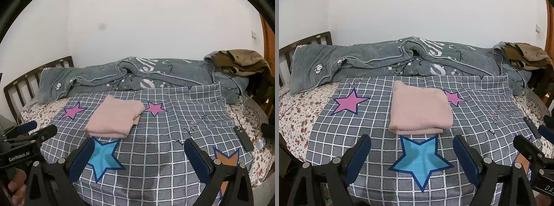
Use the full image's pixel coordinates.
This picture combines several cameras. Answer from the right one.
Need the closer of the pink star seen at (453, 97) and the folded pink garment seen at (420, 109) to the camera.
The folded pink garment, I think.
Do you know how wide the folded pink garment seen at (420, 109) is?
Around 19.5 cm, I'd say.
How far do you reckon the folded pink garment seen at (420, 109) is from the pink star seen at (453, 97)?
My estimate is 24.8 cm.
